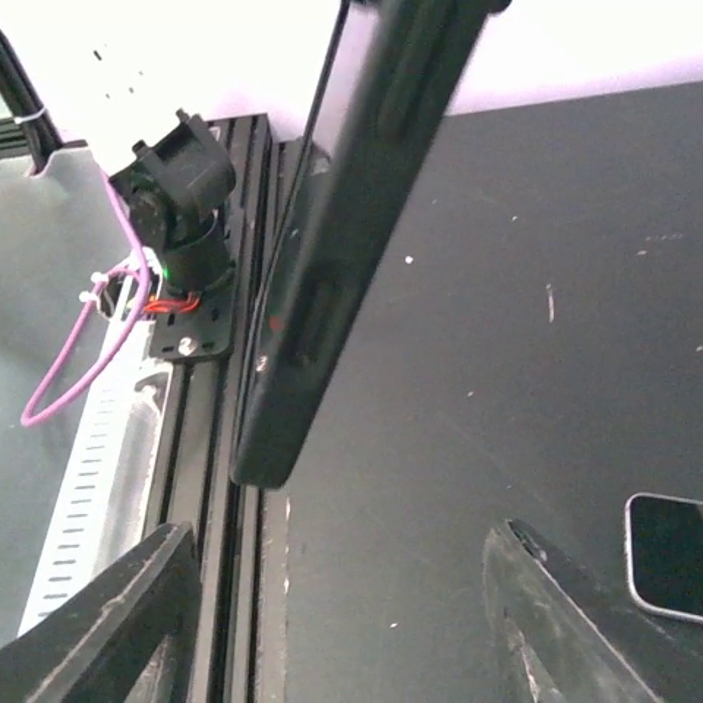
**Is the phone case near column 327, row 280 farther than 60 millimetres from the gripper's fingertips by straight-line distance?**
no

**Compared with the metal rail near column 204, row 441, is the phone case near column 327, row 280 on the right or the left in the picture?**
right

**To reach the phone case near column 327, row 280 in this image, which way should the metal rail near column 204, row 441 go vertically?**
up

**Okay, so there's the metal rail near column 204, row 441. Is the phone case near column 327, row 280 farther from the camera than that, or closer?**
closer

